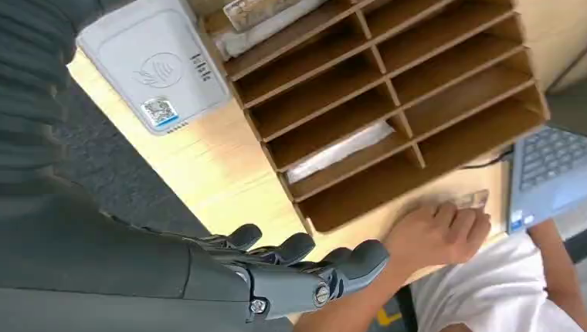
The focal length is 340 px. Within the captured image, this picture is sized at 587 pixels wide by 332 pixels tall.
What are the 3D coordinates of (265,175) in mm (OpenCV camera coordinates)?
(-33, 11, 388)

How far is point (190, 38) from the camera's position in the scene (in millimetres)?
259

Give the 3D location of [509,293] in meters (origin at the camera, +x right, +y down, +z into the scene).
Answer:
(0.414, 0.246, 0.639)

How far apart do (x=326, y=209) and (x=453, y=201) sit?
29.6 centimetres

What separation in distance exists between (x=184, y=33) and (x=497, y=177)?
1.512ft

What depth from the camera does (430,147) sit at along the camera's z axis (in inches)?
10.75

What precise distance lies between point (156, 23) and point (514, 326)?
731 millimetres

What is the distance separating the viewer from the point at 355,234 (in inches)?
19.17

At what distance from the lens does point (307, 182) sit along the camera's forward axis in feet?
0.849

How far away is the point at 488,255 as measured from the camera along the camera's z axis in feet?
2.266

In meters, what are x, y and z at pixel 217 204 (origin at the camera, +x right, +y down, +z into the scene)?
(-0.090, 0.046, 0.393)

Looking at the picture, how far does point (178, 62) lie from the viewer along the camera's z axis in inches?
10.49

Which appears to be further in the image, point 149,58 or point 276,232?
point 276,232

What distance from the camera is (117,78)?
0.857ft

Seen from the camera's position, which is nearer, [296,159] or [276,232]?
[296,159]

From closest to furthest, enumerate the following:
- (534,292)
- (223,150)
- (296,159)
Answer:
(296,159), (223,150), (534,292)

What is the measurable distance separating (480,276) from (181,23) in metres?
0.706

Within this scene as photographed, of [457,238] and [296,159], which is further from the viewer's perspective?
[457,238]

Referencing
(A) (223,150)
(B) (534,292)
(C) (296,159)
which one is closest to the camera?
(C) (296,159)

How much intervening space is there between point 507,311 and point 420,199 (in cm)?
33.7

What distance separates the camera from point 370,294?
44.7cm

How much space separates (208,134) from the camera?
0.339 meters

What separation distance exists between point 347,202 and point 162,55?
18.7 centimetres
